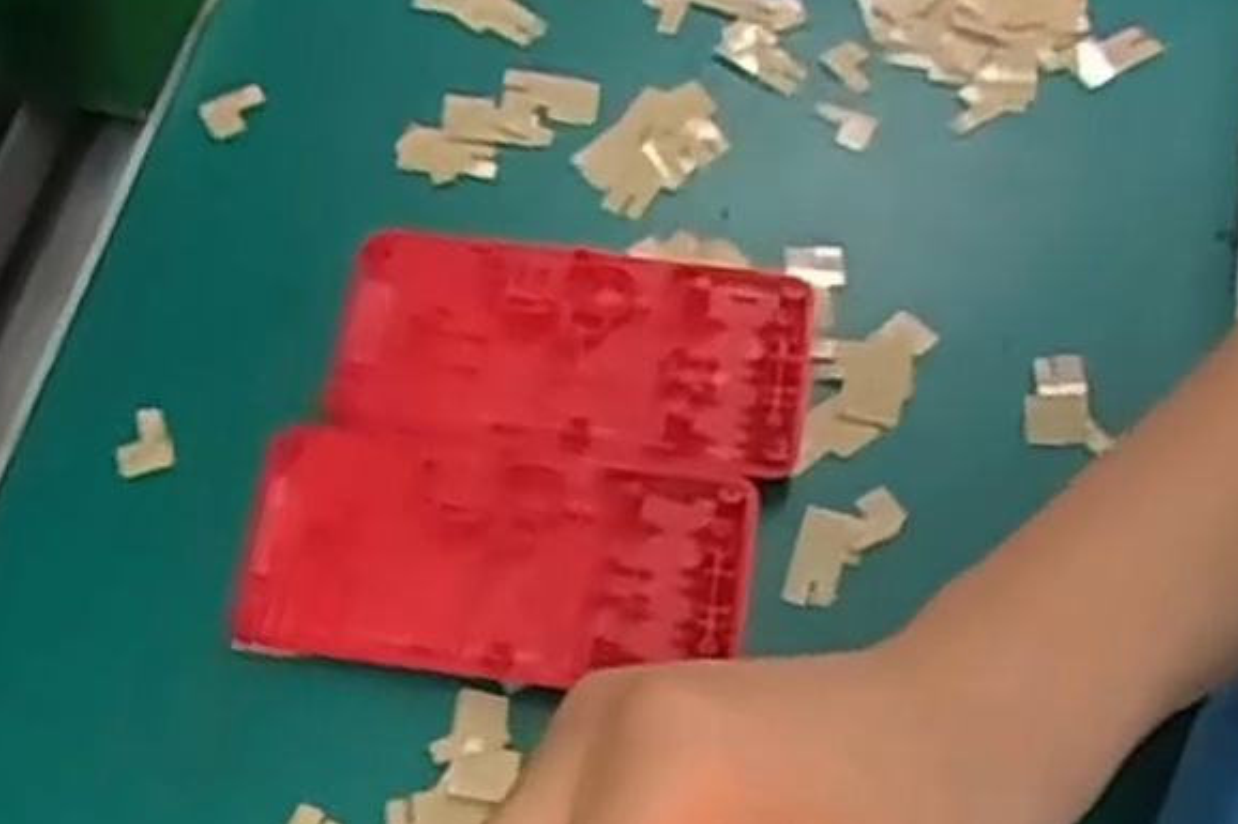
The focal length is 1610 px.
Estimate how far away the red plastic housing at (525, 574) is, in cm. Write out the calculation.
Endpoints: (247, 533), (747, 604)
True size ≈ 12.3 cm
Size in the image = √((747 − 247)² + (604 − 533)²) = 505 px
Distance = focal length × true size / size in the image = 1610 × 12.3 / 505 = 39.2 cm
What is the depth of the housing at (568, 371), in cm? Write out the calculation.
Endpoints: (340, 324), (811, 383)
True size ≈ 12.4 cm
Size in the image = √((811 − 340)² + (383 − 324)²) = 475 px
Distance = focal length × true size / size in the image = 1610 × 12.4 / 475 = 42.0 cm
